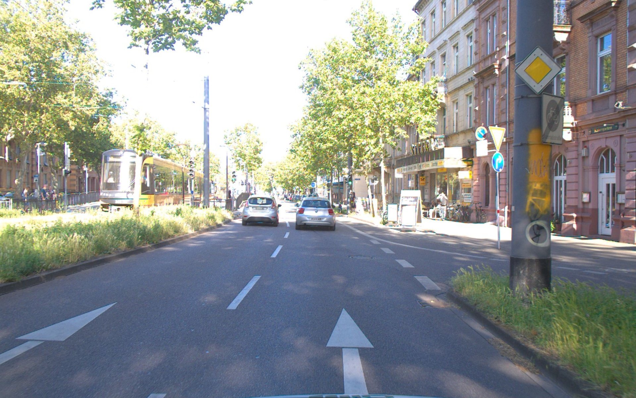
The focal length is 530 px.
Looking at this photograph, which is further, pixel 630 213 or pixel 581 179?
pixel 581 179

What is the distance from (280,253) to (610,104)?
13748 millimetres

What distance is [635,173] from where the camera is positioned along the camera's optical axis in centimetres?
1811

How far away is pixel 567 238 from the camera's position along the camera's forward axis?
2030 cm

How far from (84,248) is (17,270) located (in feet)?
8.59

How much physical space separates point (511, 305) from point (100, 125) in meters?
67.4

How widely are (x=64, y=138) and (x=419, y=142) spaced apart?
38400 mm

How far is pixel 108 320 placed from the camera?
20.8 feet

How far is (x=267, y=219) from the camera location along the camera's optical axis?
24636mm

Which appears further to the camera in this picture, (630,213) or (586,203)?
(586,203)

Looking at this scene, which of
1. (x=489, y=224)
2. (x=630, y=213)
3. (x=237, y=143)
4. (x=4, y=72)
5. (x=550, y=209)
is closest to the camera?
(x=630, y=213)

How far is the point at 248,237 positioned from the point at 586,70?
14.6m

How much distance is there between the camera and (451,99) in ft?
119

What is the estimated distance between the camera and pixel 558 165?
77.7 ft

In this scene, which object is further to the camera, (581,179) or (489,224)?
(489,224)

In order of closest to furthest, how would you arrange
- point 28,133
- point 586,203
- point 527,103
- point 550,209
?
point 586,203, point 550,209, point 527,103, point 28,133

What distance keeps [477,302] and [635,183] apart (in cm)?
1396

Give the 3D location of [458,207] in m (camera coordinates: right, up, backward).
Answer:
(8.30, -0.70, -32.74)

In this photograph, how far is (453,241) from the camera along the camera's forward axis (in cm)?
1933

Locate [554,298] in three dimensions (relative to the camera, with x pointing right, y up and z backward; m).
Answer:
(2.40, -1.01, -5.53)

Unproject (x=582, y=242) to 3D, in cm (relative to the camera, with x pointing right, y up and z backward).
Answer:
(909, -155, -1872)

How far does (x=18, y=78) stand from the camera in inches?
1729

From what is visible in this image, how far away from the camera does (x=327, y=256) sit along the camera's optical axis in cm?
1365
